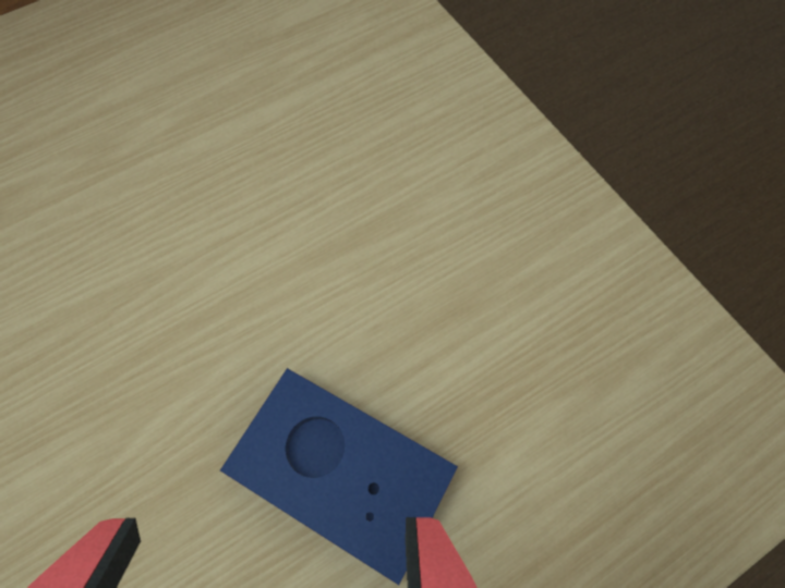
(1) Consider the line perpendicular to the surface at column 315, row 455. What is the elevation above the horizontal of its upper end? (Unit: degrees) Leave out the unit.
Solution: 90
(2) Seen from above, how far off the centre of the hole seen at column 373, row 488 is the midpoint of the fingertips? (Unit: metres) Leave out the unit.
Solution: 0.019
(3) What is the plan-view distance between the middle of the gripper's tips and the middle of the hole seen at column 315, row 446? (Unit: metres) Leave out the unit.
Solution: 0.050
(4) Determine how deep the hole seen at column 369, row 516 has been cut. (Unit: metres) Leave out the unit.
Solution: 0.007
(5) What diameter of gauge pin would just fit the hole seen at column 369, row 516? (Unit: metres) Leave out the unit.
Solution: 0.005
